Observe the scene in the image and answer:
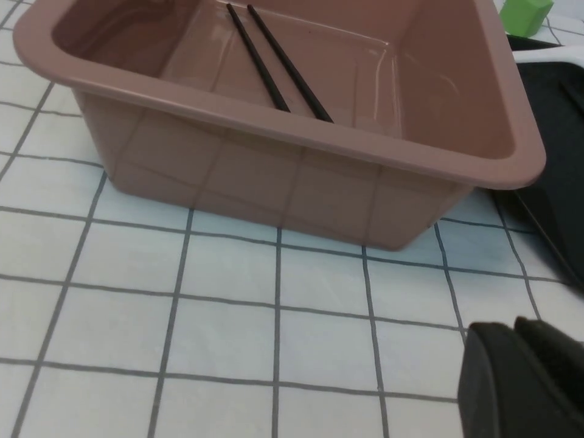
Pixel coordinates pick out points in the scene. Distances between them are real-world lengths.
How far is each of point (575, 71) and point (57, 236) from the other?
475mm

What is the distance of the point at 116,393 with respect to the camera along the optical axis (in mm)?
222

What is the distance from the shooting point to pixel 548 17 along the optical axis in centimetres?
61.8

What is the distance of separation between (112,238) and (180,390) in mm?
89

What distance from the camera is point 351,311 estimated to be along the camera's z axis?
278 millimetres

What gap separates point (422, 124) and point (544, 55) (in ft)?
0.667

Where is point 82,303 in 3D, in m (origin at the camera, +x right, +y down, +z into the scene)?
(-0.094, 0.038, 0.246)

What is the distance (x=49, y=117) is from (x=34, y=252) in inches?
4.09

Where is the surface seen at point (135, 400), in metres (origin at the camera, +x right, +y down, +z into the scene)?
(-0.063, 0.073, 0.222)

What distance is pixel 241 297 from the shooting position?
26.9 cm

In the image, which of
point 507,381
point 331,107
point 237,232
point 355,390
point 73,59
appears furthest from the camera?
point 331,107

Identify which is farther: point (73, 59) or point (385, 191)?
point (385, 191)

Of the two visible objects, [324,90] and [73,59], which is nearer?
[73,59]

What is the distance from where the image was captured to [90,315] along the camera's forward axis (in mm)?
243

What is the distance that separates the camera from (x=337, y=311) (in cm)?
27.6

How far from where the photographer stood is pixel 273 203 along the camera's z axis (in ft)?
0.917

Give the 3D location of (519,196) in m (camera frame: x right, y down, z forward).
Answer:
(0.141, -0.014, 0.341)

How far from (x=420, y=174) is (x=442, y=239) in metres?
0.099

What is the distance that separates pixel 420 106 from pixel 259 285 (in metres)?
0.190

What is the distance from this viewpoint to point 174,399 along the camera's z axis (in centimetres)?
22.5

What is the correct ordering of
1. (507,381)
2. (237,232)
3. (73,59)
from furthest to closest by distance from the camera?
(237,232), (73,59), (507,381)

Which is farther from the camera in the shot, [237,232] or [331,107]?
[331,107]

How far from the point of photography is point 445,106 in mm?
345
